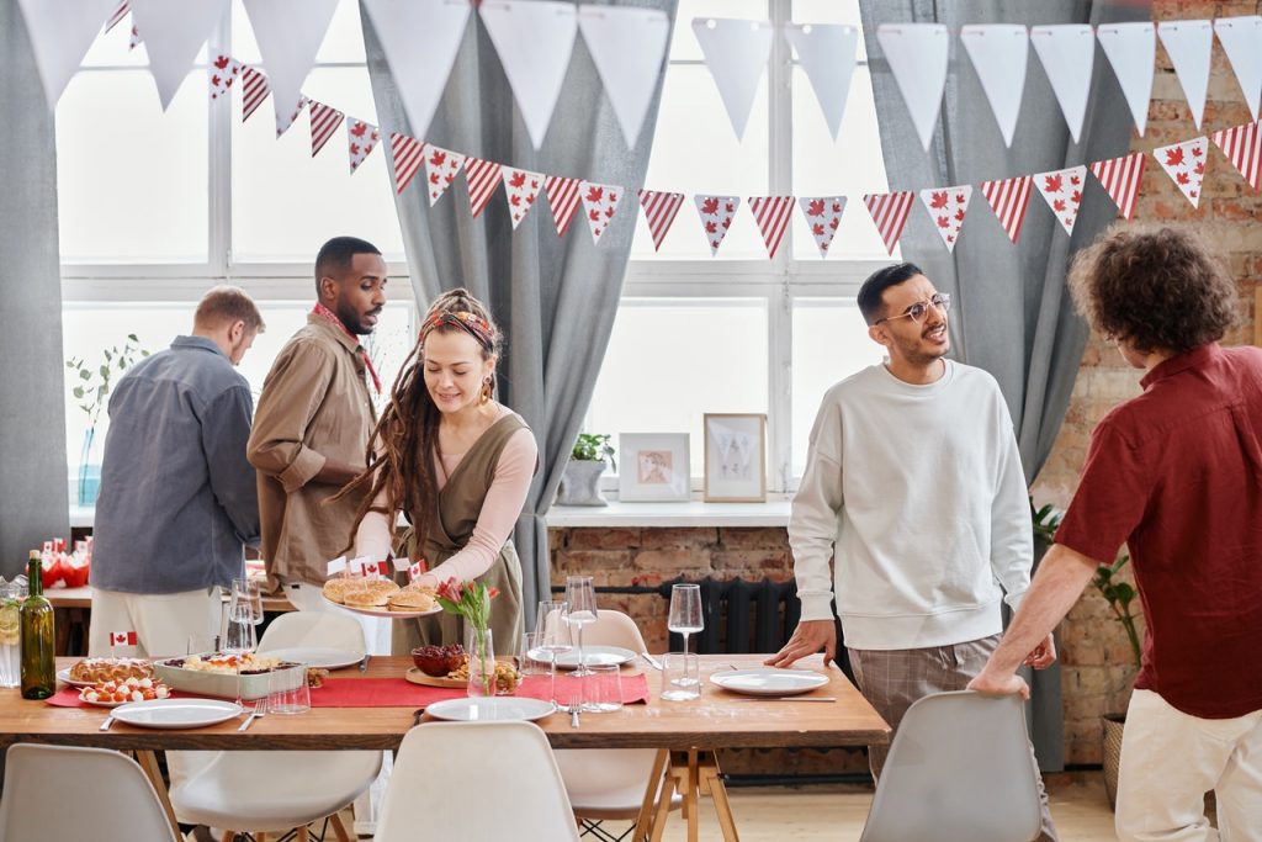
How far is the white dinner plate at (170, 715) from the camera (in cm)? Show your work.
Endpoints: (110, 712), (245, 712)
Real size ≈ 25.2 cm
Size in pixels = 245 − 110 = 135 px
Focal length ≈ 1270 px
Depth = focal length × real size / size in pixels = 1270 × 25.2 / 135 = 237.1 cm
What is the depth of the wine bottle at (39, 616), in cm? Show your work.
Endpoints: (36, 552), (36, 699)
Real size ≈ 29.0 cm
Size in pixels = 699 − 552 = 147 px
Depth = focal length × real size / size in pixels = 1270 × 29.0 / 147 = 250.5 cm
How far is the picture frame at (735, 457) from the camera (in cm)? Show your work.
Endpoints: (735, 413), (735, 502)
Real size ≈ 31.5 cm
Size in pixels = 502 − 413 = 89 px
Depth = focal length × real size / size in pixels = 1270 × 31.5 / 89 = 449.5 cm
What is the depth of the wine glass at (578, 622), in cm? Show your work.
Endpoints: (572, 576), (584, 676)
Real size ≈ 19.8 cm
Size in pixels = √((584 − 572)² + (676 − 576)²) = 101 px
Depth = focal length × real size / size in pixels = 1270 × 19.8 / 101 = 249.0 cm
